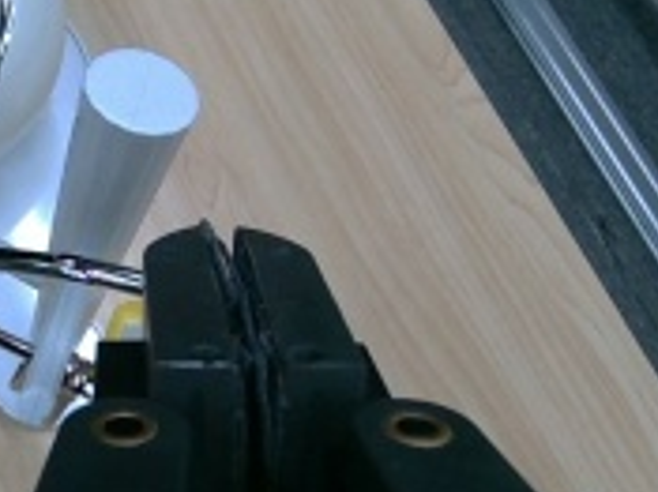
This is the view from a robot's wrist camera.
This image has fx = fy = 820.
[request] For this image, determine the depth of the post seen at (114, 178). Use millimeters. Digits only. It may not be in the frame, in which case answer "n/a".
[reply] 144
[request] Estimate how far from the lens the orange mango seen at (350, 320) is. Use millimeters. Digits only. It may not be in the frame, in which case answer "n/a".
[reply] n/a
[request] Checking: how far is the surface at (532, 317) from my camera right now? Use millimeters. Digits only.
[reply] 466
